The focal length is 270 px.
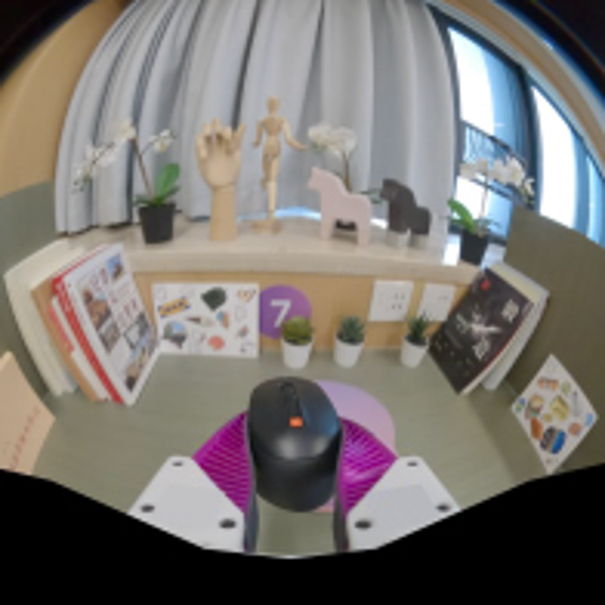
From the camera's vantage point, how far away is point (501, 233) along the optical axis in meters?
1.112

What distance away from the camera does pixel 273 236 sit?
1.862 ft

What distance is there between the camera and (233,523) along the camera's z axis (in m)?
0.061

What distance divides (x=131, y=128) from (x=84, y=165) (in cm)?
12.5

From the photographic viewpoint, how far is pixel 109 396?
36.5 centimetres

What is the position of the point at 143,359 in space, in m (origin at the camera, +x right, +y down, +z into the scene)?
(-0.300, 0.106, 0.441)

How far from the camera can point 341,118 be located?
2.283ft

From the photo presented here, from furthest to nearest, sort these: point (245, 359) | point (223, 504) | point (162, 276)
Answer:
point (245, 359) → point (162, 276) → point (223, 504)

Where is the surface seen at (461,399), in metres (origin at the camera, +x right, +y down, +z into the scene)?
(0.326, 0.192, 0.453)

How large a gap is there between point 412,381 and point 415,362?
0.162 ft

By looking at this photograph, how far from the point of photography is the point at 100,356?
1.060 feet

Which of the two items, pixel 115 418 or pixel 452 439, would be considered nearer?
pixel 115 418

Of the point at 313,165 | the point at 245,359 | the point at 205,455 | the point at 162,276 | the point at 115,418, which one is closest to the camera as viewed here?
the point at 205,455

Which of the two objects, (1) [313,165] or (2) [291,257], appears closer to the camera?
(2) [291,257]

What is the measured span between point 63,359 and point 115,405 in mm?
129

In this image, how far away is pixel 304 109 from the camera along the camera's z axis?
714 mm

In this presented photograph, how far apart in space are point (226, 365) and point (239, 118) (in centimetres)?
68.5

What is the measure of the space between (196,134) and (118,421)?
28.77 inches

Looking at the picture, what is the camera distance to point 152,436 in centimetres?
33.0

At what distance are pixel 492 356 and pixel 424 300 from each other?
0.197 meters

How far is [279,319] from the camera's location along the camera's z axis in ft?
1.750

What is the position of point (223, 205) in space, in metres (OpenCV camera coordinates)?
(-0.149, -0.189, 0.482)

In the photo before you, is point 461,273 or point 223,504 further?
point 461,273
